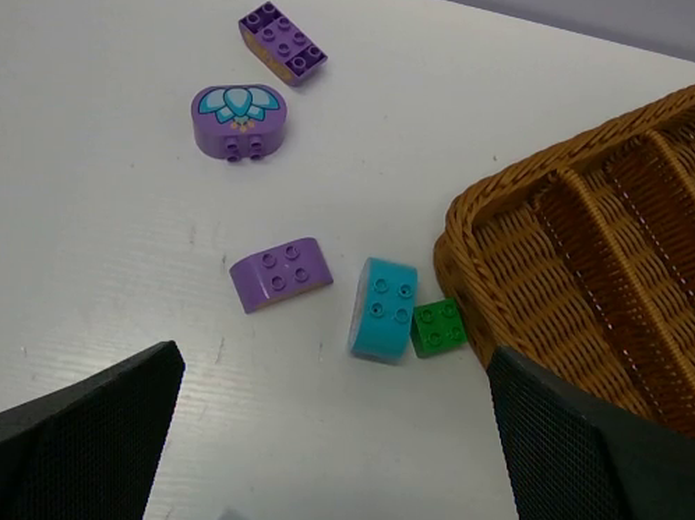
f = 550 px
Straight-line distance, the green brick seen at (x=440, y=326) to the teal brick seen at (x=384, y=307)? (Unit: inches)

about 1.9 inches

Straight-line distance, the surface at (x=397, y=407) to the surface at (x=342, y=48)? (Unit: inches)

about 10.9 inches

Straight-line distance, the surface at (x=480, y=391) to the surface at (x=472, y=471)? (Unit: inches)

about 2.1 inches

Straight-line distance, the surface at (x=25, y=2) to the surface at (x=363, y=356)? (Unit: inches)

about 13.6 inches

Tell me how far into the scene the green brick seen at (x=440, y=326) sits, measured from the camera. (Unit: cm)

about 35.8 centimetres

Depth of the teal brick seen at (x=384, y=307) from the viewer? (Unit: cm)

about 33.2 centimetres

